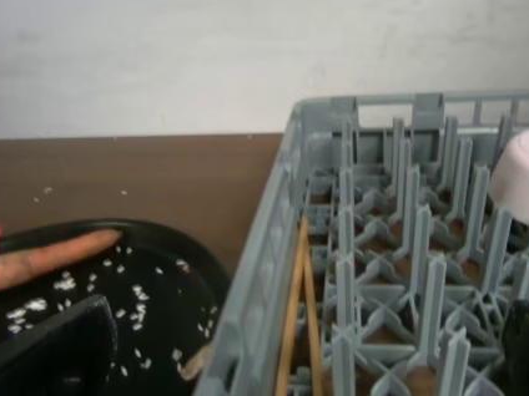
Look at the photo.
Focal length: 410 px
end effector advance needed to reach the shallow black tray at column 186, row 290 (centimeters) ... 20
left or right from the gripper to the shallow black tray at column 186, row 290 ... left
